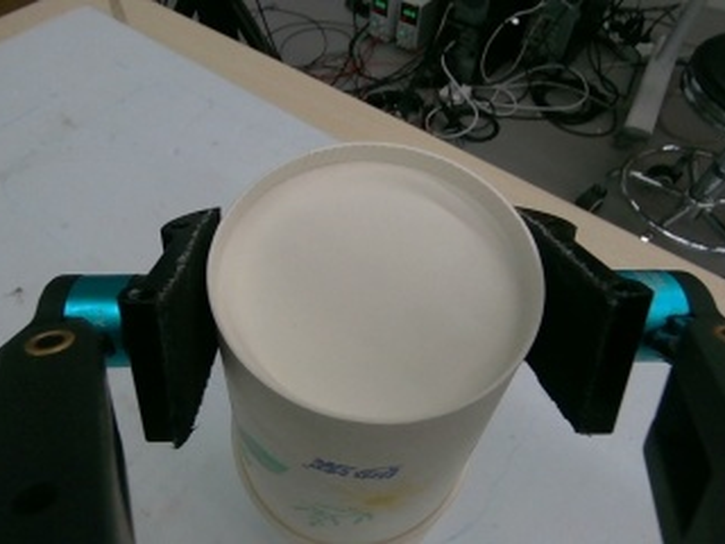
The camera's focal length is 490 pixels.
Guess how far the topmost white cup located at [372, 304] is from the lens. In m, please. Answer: about 0.088 m
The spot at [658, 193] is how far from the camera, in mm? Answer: about 1290 mm
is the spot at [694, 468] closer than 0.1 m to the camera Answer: yes
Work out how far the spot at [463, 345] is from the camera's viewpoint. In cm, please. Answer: about 8.5 cm
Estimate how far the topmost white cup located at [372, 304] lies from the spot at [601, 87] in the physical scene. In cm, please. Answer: about 175.9 cm
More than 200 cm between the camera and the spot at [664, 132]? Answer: no
